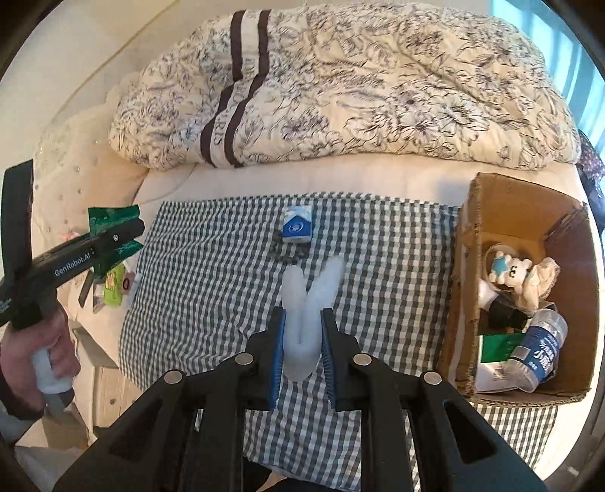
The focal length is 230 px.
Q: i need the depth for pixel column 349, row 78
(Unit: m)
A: Approx. 0.458m
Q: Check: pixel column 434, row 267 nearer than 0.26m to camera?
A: No
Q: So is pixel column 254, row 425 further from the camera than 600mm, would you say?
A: No
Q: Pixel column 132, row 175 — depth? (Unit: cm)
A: Approx. 71.8cm
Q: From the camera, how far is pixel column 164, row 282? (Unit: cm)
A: Approx. 51.0cm
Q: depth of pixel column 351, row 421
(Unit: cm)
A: Approx. 29.0cm
